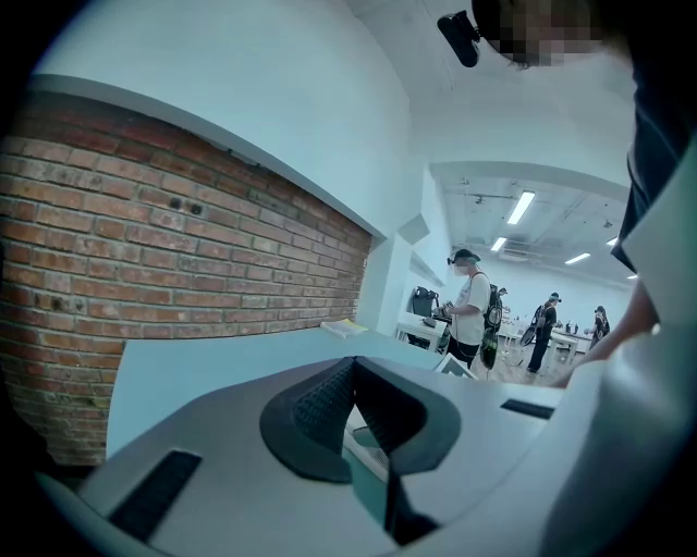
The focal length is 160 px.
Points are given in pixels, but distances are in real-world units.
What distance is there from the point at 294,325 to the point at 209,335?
1.319ft

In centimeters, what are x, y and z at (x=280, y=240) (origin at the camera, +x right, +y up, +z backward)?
(-30.4, 15.4, -68.1)

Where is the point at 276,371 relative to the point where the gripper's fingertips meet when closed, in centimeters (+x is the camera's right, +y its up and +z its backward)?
(-23.8, -24.6, -33.7)

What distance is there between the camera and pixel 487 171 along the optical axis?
3.202 ft

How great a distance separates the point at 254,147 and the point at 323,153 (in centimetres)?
30.1

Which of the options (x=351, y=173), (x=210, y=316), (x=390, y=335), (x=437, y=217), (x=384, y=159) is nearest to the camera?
(x=210, y=316)

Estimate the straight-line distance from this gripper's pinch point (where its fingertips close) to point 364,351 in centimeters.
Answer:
69.4

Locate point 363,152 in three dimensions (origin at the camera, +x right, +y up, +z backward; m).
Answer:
(0.074, 0.690, -0.793)

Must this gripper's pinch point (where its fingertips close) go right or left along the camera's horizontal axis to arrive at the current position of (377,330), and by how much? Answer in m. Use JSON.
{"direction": "right", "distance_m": 0.193}

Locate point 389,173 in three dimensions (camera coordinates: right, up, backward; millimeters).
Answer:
(281, 734, -1049)

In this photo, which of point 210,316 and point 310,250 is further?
point 310,250

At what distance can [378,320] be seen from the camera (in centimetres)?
115.5

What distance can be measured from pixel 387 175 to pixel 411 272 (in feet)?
4.944

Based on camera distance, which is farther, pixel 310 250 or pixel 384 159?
pixel 384 159

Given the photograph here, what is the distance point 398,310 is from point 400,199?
0.933 meters

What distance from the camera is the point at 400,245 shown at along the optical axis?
1.255 meters

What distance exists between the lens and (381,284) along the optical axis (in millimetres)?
1181

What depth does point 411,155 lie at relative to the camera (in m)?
1.221

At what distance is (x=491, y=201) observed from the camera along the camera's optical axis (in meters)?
2.486

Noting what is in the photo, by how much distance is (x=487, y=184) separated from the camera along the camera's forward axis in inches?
83.32

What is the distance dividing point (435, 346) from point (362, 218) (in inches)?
48.46

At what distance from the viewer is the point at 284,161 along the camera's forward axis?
0.480 meters

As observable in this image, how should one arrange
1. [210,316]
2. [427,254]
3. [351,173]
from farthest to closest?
[427,254] → [351,173] → [210,316]

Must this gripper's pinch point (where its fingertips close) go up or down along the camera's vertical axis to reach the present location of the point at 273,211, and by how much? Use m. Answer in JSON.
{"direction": "up", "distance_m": 0.325}

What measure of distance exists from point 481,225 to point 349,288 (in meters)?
4.349

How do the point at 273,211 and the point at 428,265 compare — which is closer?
the point at 273,211

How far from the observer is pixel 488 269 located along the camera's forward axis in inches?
160.37
